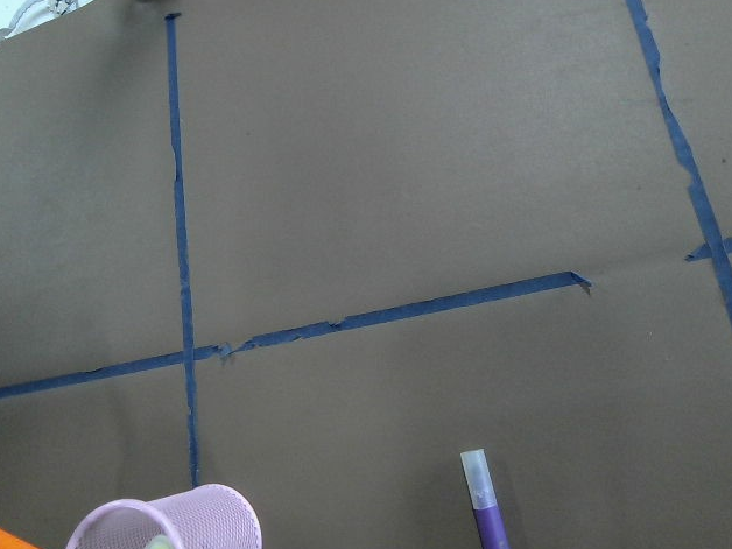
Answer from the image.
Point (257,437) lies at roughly 41.4 centimeters from the camera.
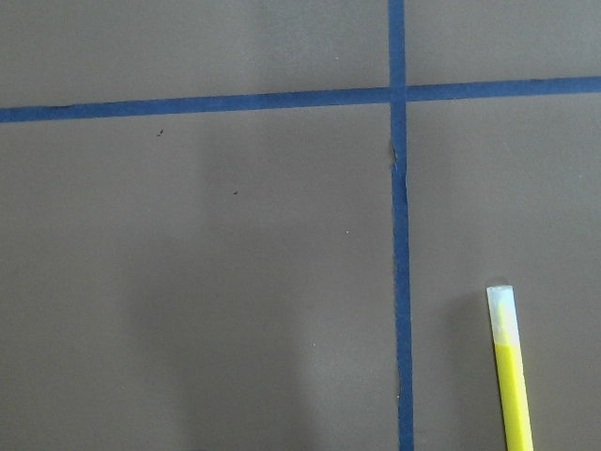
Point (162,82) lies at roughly 29.3 centimeters from the camera.
